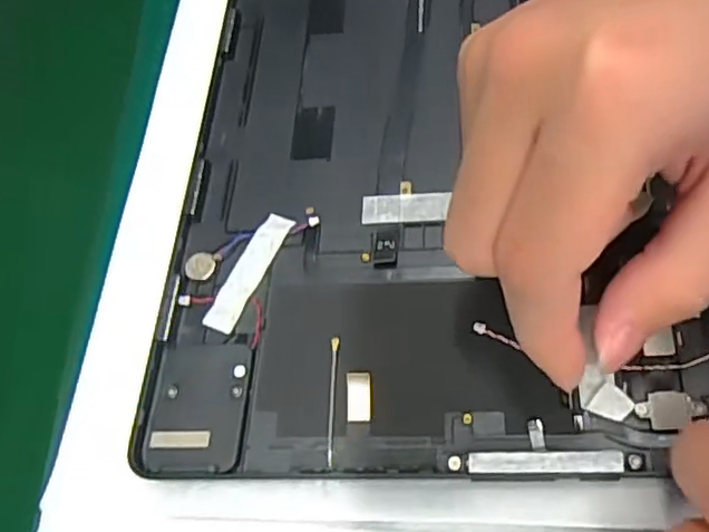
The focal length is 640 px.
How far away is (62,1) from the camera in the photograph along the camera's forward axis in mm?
1354

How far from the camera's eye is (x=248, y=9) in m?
0.261

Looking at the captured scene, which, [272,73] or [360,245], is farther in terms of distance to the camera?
[272,73]

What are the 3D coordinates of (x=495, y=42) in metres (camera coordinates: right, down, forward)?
(0.032, -0.051, 0.140)

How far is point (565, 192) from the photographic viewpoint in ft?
0.404

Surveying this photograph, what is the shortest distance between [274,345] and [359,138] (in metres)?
0.078

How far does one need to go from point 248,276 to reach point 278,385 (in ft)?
0.121

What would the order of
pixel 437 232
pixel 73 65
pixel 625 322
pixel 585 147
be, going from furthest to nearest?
pixel 73 65 > pixel 437 232 > pixel 625 322 > pixel 585 147

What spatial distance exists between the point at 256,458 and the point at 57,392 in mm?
1639

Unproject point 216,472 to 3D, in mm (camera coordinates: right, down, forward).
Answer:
(-36, 55, 188)

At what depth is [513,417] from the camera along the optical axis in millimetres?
178

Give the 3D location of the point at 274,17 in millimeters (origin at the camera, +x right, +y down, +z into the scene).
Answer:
(-32, -101, 259)

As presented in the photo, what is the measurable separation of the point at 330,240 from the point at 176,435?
0.071 metres

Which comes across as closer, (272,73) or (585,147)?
(585,147)

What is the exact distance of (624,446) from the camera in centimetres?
16.8

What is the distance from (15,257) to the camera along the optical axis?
5.192 ft

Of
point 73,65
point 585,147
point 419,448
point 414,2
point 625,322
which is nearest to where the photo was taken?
point 585,147

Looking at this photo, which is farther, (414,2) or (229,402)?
(414,2)

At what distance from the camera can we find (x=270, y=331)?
0.204 m

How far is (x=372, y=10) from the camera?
0.822 ft

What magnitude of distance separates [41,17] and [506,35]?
1.482 meters

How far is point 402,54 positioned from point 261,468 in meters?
0.152

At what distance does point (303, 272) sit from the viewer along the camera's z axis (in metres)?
0.209
